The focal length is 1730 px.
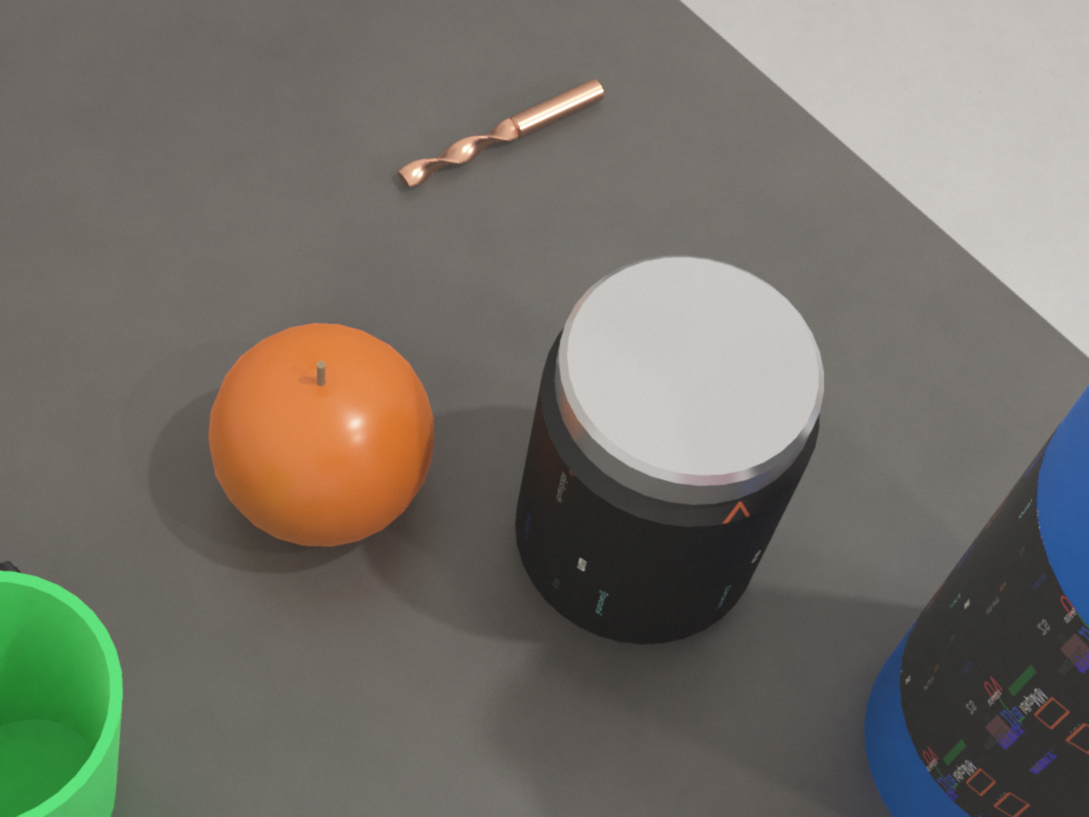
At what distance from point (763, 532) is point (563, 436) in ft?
0.217

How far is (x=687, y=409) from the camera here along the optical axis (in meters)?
0.459

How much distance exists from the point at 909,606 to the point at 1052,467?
170 millimetres

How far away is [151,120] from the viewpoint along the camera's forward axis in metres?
0.625

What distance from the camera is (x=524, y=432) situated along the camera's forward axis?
1.891ft

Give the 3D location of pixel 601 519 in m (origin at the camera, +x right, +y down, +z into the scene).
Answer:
(0.016, 0.030, 0.475)

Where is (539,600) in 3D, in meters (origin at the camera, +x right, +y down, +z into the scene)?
(-0.002, 0.061, 0.547)

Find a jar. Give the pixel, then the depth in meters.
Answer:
(665, 447), 0.453 meters

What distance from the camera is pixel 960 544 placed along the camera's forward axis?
1.877 feet

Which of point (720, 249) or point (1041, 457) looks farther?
point (720, 249)

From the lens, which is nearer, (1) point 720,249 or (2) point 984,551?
(2) point 984,551

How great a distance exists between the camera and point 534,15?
66.8cm

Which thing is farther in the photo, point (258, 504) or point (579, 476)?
point (258, 504)

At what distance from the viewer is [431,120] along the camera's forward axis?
2.092 ft

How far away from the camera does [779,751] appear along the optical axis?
530 millimetres

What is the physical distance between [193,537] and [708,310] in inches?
7.23

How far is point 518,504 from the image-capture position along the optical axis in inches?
21.37
